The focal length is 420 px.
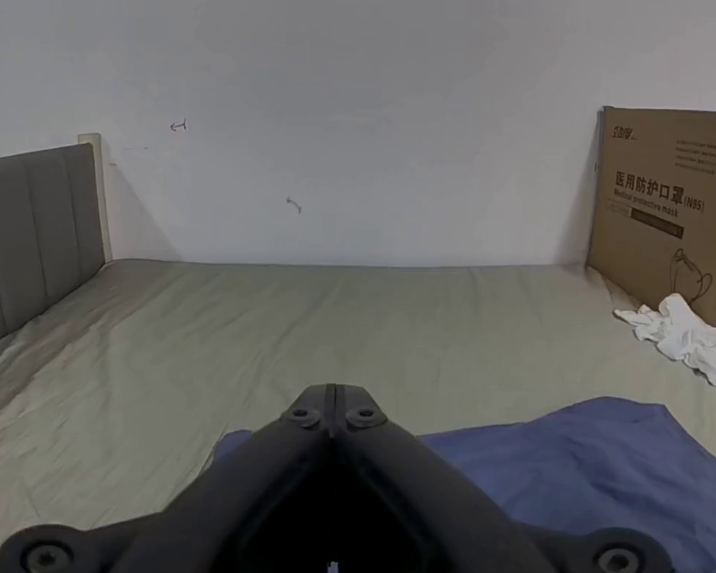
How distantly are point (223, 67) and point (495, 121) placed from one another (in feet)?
2.50

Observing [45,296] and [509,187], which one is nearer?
[45,296]

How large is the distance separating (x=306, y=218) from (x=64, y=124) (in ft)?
2.66

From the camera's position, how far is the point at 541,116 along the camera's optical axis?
3.432 feet

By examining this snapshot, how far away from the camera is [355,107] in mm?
1020

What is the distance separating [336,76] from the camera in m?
0.98

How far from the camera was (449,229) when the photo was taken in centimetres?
116.3

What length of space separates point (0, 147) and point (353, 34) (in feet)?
3.97

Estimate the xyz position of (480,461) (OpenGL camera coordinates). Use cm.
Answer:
(15.5, -22.8, -49.8)

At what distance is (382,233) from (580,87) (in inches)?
28.92

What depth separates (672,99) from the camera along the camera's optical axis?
102.8cm

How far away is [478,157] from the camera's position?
108.6cm

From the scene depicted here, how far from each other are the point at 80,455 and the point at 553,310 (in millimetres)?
941

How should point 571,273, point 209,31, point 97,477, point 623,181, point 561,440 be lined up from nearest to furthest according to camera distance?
1. point 97,477
2. point 561,440
3. point 209,31
4. point 623,181
5. point 571,273

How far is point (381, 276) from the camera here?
1091 millimetres

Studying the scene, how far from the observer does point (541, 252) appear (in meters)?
1.21

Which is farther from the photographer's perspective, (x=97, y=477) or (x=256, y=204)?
(x=256, y=204)

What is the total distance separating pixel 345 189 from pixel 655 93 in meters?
1.05

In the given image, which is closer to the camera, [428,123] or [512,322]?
[512,322]

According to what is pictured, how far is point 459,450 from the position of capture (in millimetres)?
517

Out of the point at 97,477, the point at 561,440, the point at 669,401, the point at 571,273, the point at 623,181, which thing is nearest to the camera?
the point at 97,477

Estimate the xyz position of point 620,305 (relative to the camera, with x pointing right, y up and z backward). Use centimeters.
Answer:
(64.8, -7.3, -91.2)

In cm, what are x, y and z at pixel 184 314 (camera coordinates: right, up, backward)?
(-36.3, -6.8, -83.3)
